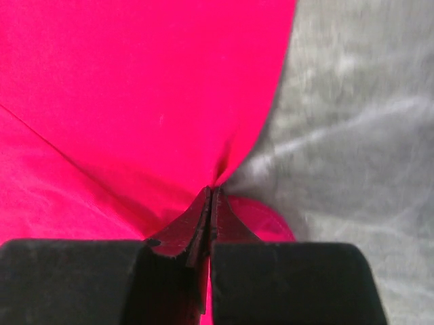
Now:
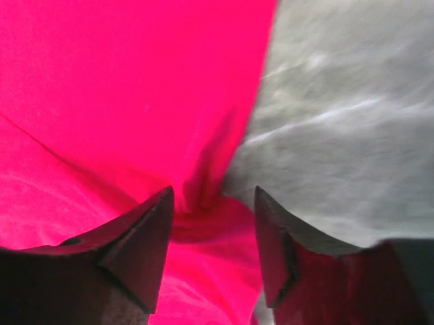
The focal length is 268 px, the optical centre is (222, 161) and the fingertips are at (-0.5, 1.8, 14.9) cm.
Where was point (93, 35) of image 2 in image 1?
[106, 42]
